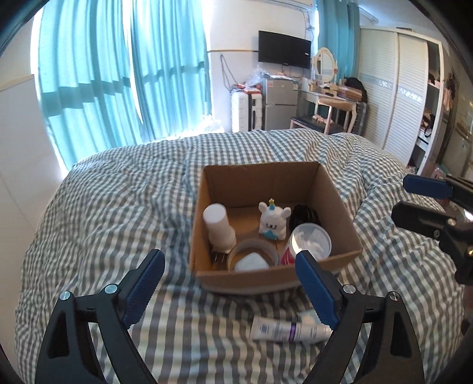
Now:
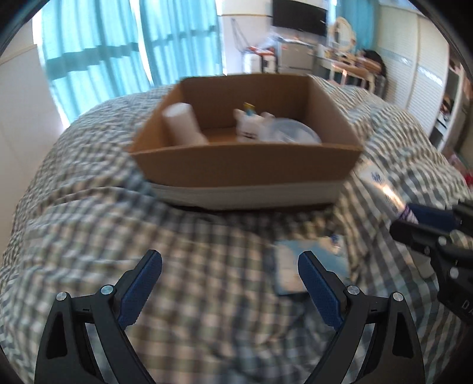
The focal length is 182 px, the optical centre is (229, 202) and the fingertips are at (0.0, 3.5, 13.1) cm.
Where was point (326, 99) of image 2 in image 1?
[332, 188]
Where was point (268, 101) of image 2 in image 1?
[281, 185]
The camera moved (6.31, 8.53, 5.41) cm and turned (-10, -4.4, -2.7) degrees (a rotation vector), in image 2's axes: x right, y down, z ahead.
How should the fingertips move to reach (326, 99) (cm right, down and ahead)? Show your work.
In image 1: (332, 188)
Lens distortion: too large to triangulate
Depth ≈ 18.2 cm
Right of the camera ≈ 12.5 cm
Down from the camera ≈ -13.3 cm
From the fingertips = (right, down, depth) − fingertips = (12.5, -13.3, 18.2) − (0.0, 3.5, 13.1) = (12.5, -16.8, 5.1) cm
Between the fingers? no
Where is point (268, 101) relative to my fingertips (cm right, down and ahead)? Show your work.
In image 1: (281, 185)
Lens distortion: too large to triangulate
Depth ≈ 27.0 cm
Right of the camera ≈ 6.7 cm
Down from the camera ≈ -17.1 cm
From the fingertips = (right, down, depth) − fingertips = (6.7, -17.1, 27.0) − (0.0, 3.5, 13.1) = (6.7, -20.6, 13.9) cm
Between the fingers? no
